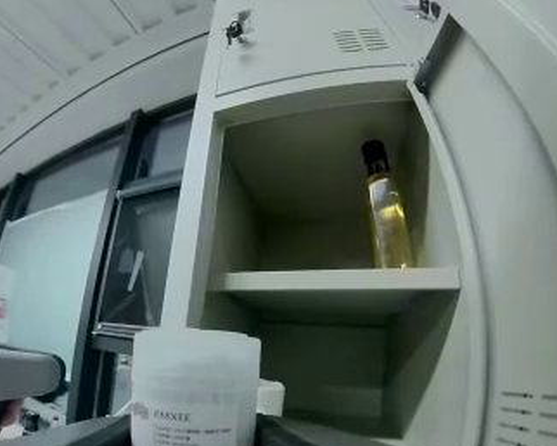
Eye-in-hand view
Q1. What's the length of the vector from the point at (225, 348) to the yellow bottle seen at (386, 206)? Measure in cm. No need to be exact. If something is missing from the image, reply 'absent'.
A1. 32

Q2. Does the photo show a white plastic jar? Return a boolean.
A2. True

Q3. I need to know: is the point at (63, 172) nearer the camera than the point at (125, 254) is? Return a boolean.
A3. False

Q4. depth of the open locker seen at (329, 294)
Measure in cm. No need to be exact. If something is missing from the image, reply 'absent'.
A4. 30

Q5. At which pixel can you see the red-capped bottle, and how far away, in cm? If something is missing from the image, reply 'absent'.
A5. absent

